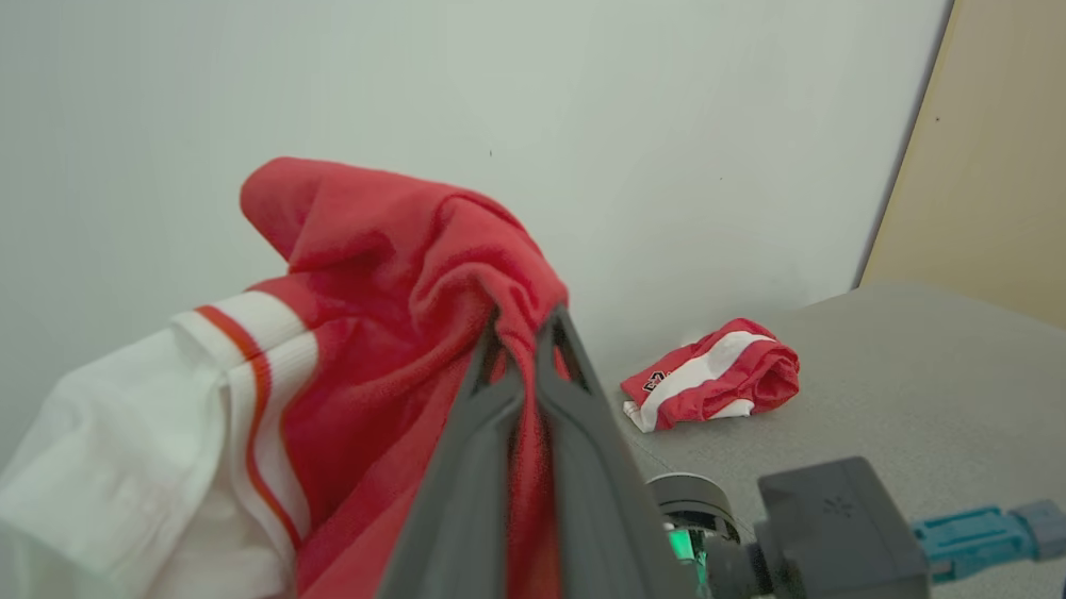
Q1. Hey, how wide's the garment at (725, 377)? Give it in inches. Round it.
A1. 4

Q2. depth from camera for the garment at (725, 377)
Give it in inches. Round it.
A2. 23

Q3. Whats the length of the garment at (725, 377)
Give it in inches. Round it.
A3. 8

